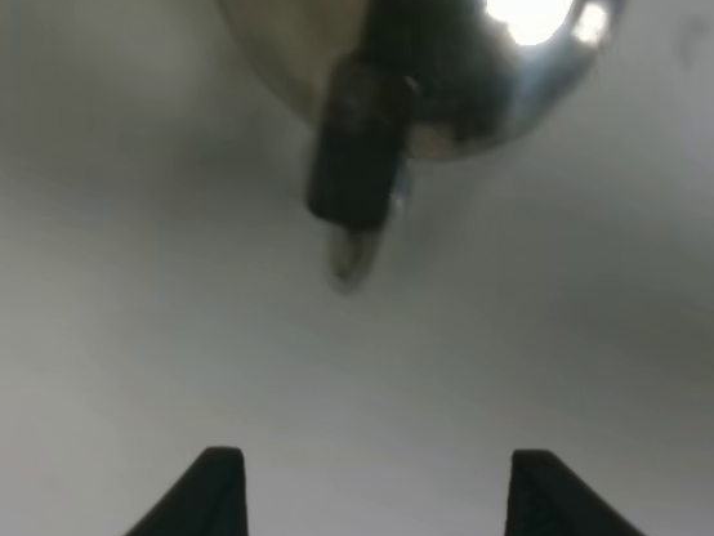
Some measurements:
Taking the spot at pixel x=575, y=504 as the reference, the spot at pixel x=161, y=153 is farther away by 116 millimeters.
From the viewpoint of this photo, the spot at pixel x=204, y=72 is 207 millimeters away.
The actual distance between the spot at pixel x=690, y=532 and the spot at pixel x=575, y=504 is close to 140 millimeters.
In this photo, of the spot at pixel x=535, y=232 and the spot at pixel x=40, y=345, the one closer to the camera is the spot at pixel x=535, y=232.
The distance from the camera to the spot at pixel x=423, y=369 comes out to 218 millimeters.
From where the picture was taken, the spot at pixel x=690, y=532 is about 216 millimeters away.
